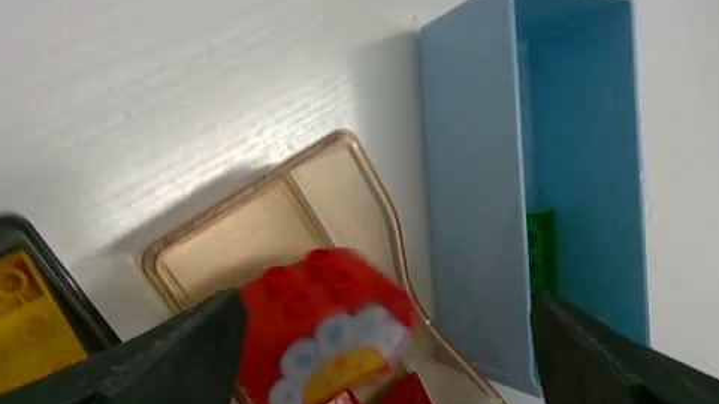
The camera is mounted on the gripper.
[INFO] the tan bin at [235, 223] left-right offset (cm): 5 to the left
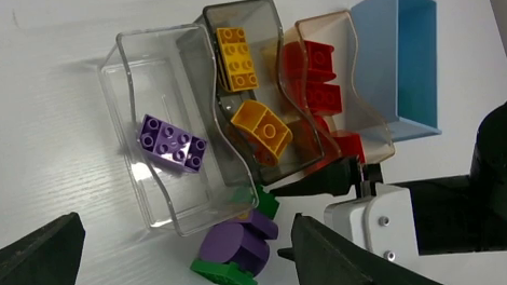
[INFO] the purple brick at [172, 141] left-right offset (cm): 2 to the left
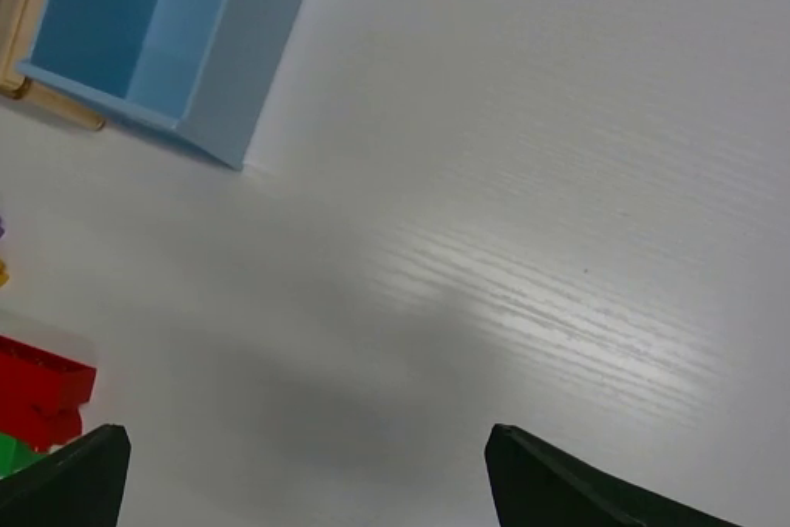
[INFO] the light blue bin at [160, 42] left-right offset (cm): 7 to the left
